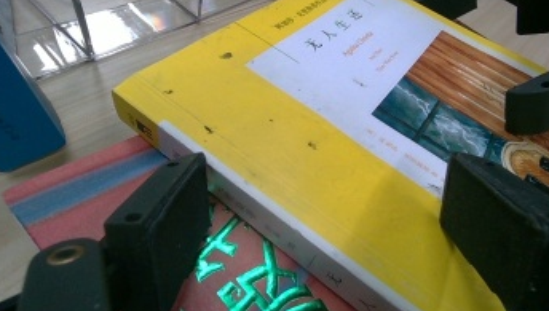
point [229, 224] → the red book at [257, 279] length (cm): 1.8
far object point [259, 193] vs point [460, 101]: point [460, 101]
range to the red book at [257, 279] (cm): 9.8
point [460, 101]–point [136, 83] distance (cm): 12.2
depth order point [288, 227] vs point [232, 72] - farther: point [232, 72]
estimated 3D distance, point [288, 227] to point [232, 72] (cm): 5.6
